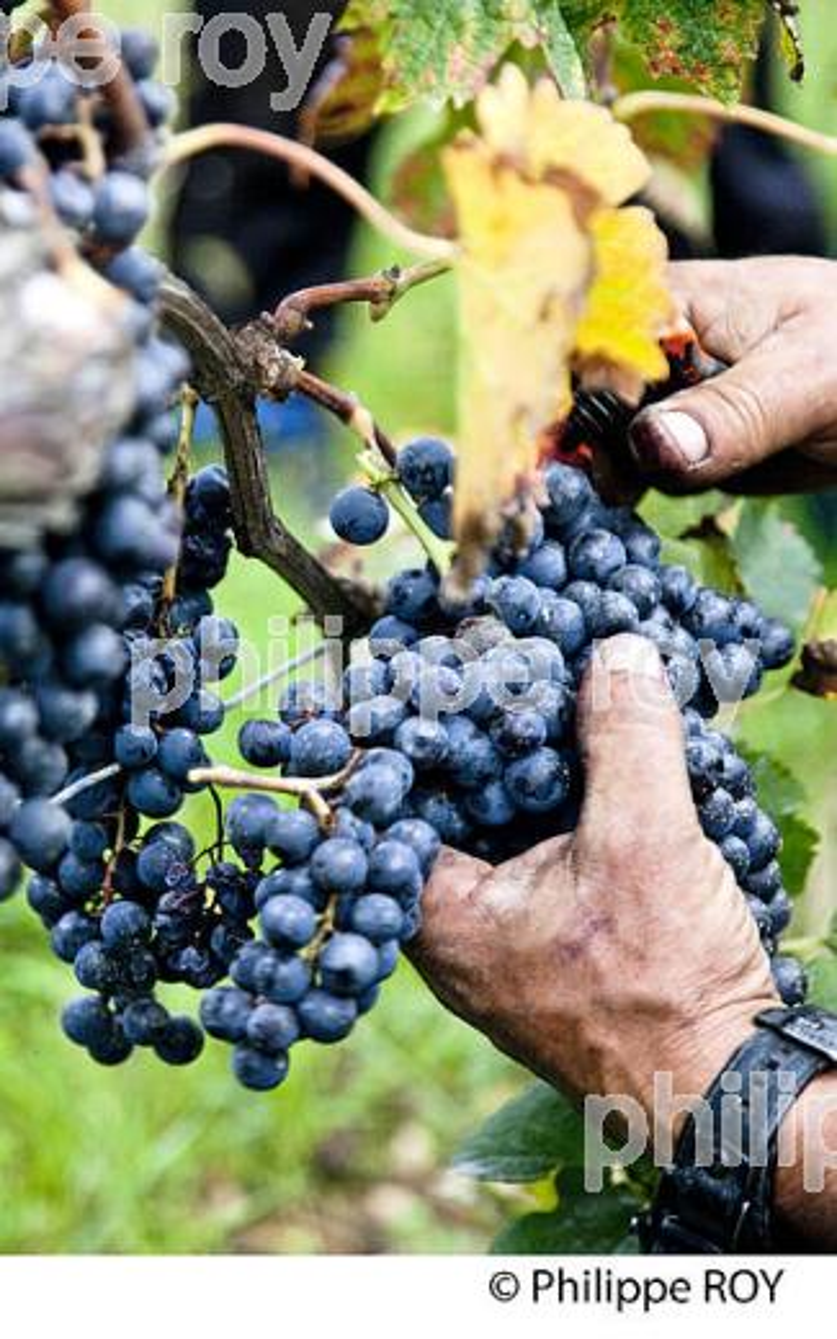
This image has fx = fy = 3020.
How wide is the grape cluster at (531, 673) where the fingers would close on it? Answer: 98mm
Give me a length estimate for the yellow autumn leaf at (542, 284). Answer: 117mm or so.
